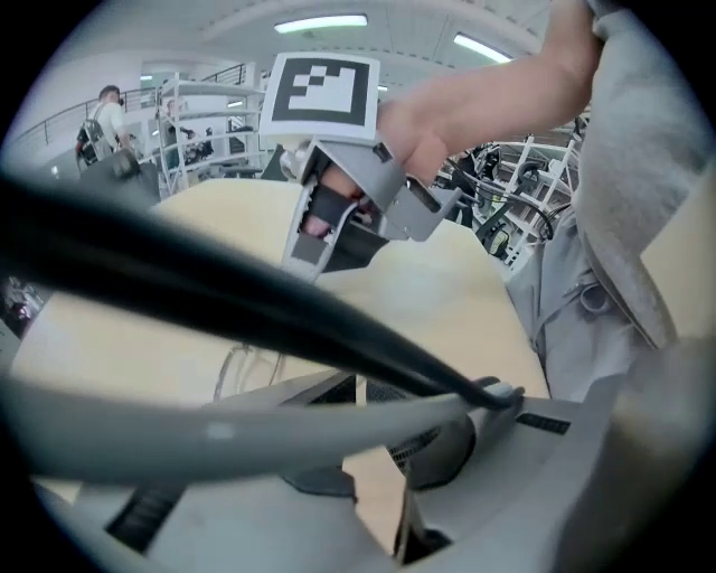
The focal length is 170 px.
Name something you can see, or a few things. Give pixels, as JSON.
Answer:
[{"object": "clear lens", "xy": [237, 370]}]

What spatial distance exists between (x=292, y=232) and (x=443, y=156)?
0.129 meters

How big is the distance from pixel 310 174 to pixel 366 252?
0.297 ft

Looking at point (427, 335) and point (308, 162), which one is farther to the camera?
point (427, 335)

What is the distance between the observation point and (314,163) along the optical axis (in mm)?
88

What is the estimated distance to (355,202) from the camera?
0.108 metres

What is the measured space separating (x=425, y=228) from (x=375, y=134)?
0.252 ft

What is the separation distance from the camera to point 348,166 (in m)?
0.082

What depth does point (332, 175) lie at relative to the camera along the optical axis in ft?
0.308

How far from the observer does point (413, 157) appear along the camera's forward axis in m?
0.103

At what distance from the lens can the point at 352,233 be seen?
0.151m

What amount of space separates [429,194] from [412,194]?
20 mm

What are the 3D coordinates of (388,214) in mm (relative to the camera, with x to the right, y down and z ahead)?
(19, -50, 114)

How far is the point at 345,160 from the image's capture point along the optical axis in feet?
0.264

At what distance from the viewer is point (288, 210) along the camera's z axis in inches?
13.08

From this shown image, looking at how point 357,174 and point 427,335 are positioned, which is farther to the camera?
point 427,335

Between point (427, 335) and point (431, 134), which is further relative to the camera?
point (427, 335)

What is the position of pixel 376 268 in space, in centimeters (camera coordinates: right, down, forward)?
(2.3, -2.6, 25.3)
